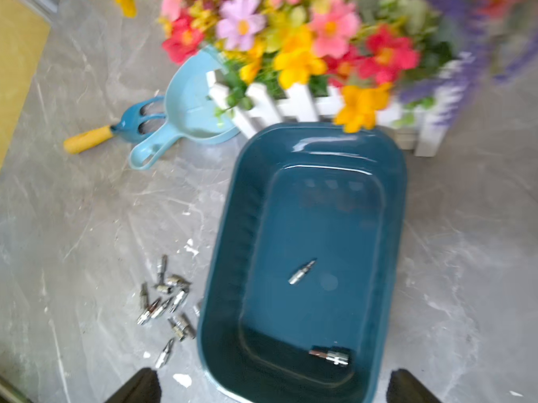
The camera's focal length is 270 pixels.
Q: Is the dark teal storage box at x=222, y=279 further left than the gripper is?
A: yes
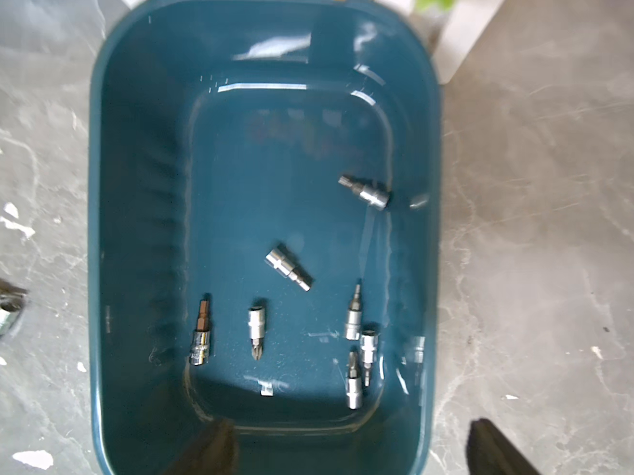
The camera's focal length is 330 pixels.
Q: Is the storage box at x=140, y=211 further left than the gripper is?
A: yes
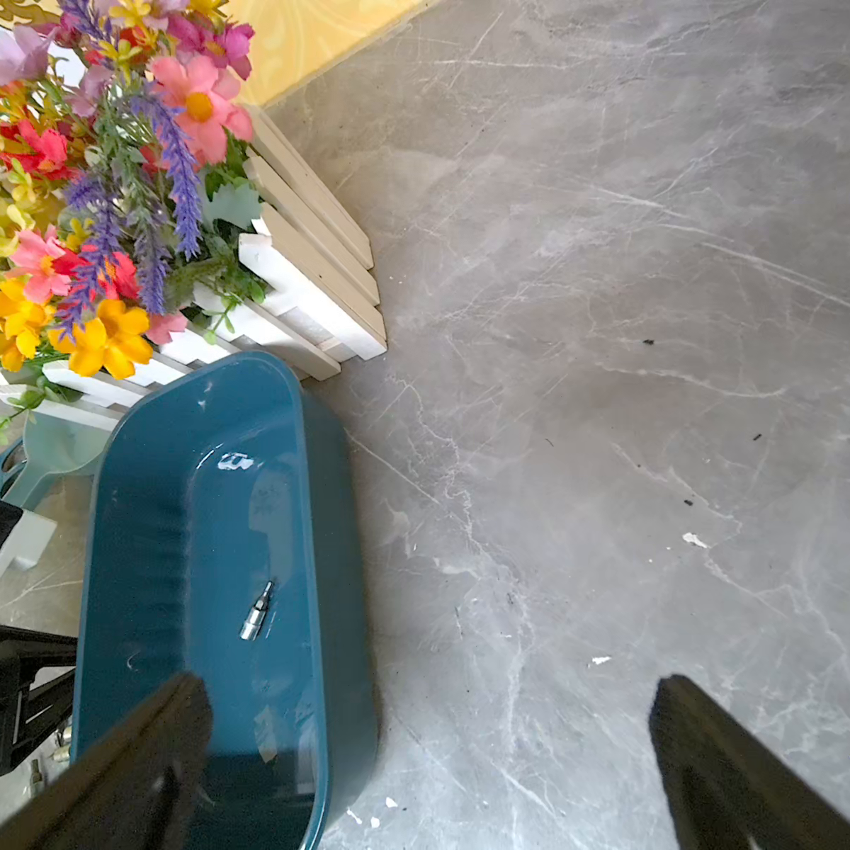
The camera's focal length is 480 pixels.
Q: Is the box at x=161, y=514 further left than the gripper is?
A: yes
